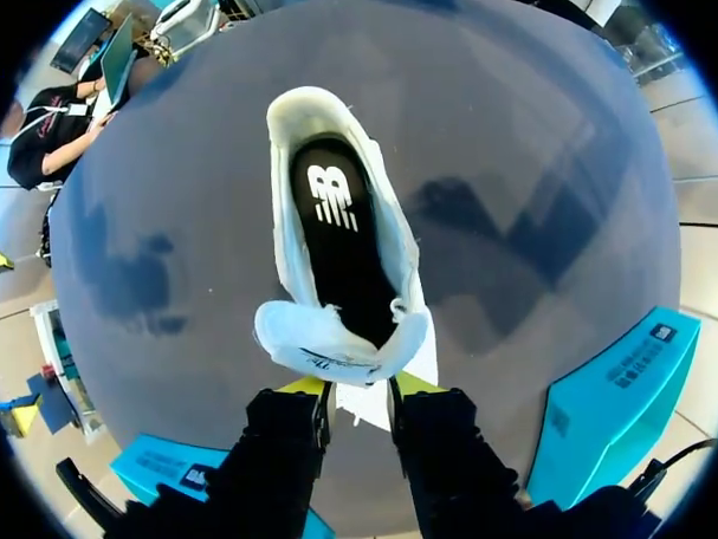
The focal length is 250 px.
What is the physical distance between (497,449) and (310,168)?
0.427m

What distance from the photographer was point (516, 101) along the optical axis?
0.682 feet

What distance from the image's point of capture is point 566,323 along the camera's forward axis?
0.759 ft

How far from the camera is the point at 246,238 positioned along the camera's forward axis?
0.241 metres

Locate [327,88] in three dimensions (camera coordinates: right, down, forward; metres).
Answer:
(-0.036, -0.199, 0.220)

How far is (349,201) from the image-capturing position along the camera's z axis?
0.192 meters

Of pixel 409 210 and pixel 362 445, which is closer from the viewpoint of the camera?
pixel 409 210

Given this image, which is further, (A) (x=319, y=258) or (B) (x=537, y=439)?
(B) (x=537, y=439)

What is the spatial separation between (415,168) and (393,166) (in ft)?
0.073

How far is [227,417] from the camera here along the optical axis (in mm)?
268

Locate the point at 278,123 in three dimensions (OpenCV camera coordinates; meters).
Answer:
(-0.047, -0.086, 0.124)

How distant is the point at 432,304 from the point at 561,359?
215 mm

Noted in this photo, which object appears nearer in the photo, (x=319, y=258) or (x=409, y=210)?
(x=319, y=258)

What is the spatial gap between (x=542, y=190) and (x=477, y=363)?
0.211 m

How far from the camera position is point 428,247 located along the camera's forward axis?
0.233m

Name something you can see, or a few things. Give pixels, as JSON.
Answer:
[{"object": "white tongue", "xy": [327, 341]}]

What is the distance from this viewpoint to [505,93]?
20.8cm

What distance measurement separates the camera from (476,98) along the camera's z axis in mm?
212
